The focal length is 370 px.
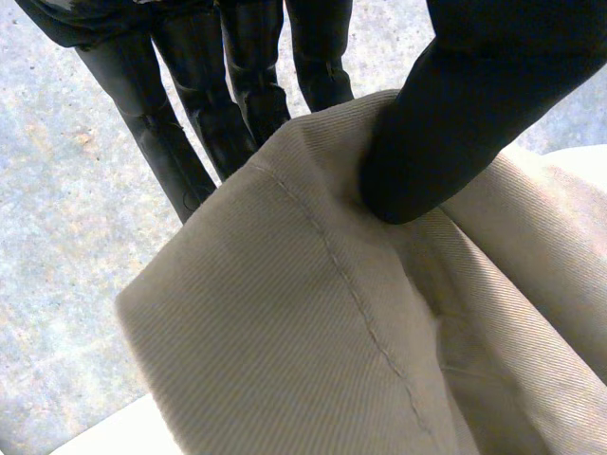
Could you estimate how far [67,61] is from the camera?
539 millimetres

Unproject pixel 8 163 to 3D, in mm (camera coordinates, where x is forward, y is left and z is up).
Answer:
(527, 423, 96)

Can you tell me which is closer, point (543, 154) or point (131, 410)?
point (131, 410)

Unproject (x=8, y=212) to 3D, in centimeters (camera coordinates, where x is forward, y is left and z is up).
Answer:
(53.2, 42.8, 2.6)

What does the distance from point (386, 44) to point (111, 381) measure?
78.0 centimetres

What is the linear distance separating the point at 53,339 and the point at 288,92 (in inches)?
21.87

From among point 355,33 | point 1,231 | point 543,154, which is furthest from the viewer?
point 543,154

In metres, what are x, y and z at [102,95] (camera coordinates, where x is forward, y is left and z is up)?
(0.559, 0.305, 0.205)

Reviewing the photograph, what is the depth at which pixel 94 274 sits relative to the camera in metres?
0.58

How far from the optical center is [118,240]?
23.11 inches

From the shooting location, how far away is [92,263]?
57.7cm

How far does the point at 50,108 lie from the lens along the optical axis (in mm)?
538

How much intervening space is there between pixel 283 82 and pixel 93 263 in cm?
43.3

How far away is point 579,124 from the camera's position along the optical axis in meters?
0.92

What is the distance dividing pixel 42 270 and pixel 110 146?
213mm

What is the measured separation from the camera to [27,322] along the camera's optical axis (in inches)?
21.85

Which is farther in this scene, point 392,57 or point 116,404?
point 392,57

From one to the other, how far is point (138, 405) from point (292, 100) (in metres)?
0.58

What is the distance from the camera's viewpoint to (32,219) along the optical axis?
54.4 cm

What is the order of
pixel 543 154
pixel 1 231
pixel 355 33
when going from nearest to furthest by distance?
pixel 1 231 < pixel 355 33 < pixel 543 154

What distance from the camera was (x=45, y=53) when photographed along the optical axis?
0.53 metres

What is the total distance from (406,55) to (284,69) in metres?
0.26

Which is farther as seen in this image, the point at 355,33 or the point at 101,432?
the point at 355,33
